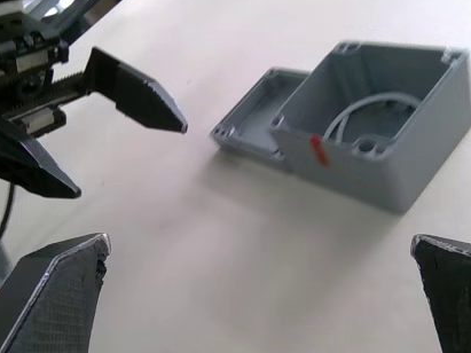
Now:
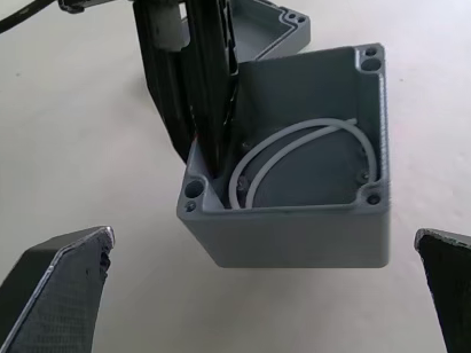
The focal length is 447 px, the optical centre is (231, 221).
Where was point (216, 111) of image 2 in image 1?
moved
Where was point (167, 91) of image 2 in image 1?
moved
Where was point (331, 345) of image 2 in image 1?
out of view
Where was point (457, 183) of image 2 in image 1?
out of view
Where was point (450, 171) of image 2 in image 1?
out of view
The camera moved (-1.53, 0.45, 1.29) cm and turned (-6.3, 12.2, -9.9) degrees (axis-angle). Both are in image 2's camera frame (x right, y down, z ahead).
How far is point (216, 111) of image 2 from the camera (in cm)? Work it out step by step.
Same point in image 1: it moved, so can't triangulate
Estimated depth ~ 15.5 cm
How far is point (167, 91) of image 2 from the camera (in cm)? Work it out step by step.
Same point in image 1: it moved, so can't triangulate
Estimated depth ~ 15.5 cm
